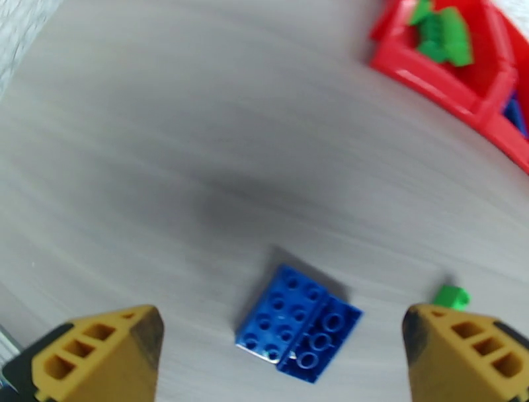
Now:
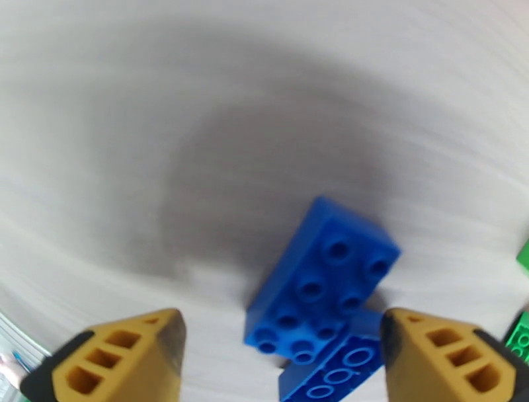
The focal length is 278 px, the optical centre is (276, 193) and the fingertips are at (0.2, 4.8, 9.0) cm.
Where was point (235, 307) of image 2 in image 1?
[224, 327]
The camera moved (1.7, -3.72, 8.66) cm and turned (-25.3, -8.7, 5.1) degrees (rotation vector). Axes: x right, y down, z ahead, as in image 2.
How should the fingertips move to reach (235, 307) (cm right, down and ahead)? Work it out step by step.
Same point in image 1: (224, 327)
Lens distortion: too large to triangulate
Depth ≈ 11.4 cm
Right of the camera ≈ -1.8 cm
Down from the camera ≈ 5.0 cm
From the fingertips = (right, down, depth) − fingertips = (-1.8, 5.0, 11.4) − (0.2, 4.8, 9.0) = (-2.0, 0.2, 2.4) cm
Between the fingers? no
